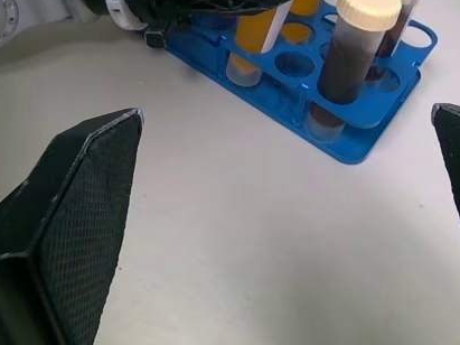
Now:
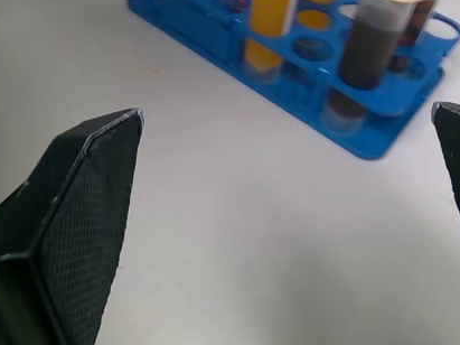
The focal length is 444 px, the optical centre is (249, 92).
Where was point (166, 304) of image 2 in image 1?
[161, 302]
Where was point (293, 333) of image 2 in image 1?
[276, 327]
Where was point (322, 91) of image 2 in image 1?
[304, 103]
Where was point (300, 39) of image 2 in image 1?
[283, 55]
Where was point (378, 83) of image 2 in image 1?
[355, 97]
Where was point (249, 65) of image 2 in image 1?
[236, 77]
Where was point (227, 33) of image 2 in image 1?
[215, 47]
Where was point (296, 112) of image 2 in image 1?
[279, 122]
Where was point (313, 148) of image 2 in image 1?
[295, 156]
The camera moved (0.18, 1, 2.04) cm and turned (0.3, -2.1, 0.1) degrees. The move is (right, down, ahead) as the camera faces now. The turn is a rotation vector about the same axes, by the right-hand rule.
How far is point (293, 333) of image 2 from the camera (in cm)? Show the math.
Match in image 1: (276, 327)
Lens distortion: small
Without the rotation = (276, 327) rotated by (-0.3, 2.1, -0.1) degrees = (293, 331)
Disparity in y = 331 - 333 = -2 px, too small to triangulate
Depth by eye: about 19.7 cm
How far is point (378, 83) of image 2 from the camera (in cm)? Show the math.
Match in image 1: (355, 97)
Lens distortion: small
Without the rotation = (355, 97) rotated by (-0.3, 2.1, -0.1) degrees = (372, 99)
Disparity in y = 99 - 83 = 16 px
Pixels from centre = 99 - 92 = 7 px
Depth = (focal length * move down - pixels from centre * move ahead) / disparity = (444 * 1 - 7 * 2.04) / 16 = (444 - 14.28) / 16 = 429.72 / 16 = 26.9 cm
